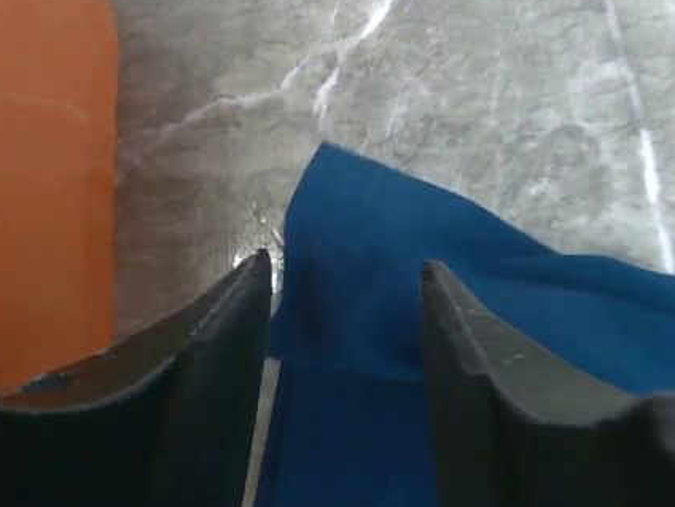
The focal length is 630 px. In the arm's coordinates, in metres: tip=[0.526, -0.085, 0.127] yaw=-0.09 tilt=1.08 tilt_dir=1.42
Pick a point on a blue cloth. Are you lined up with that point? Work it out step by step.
Blue cloth: pixel (349, 448)
Going straight down, the gripper lands at: (329, 292)
Error right in the image ≈ 0.009 m
Error up in the image ≈ -0.058 m
Image right, in the arm's axes = (cos(yaw), sin(yaw)) = (cos(-0.09), sin(-0.09)) = (0.996, -0.090)
Image up, in the arm's axes = (-sin(yaw), cos(yaw)) = (0.090, 0.996)
Move = error right × image right + error up × image up = 0.009 × (0.996, -0.090) + (-0.058) × (0.090, 0.996) = (0.004, -0.059) m
Goal = tip + move = (0.526, -0.085) + (0.004, -0.059) = (0.530, -0.144) m
Length of the move = √(0.004² + (-0.059)²) = 0.059 m
Lined up (within 0.02 m)? 0.059 ≥ 0.02, so no
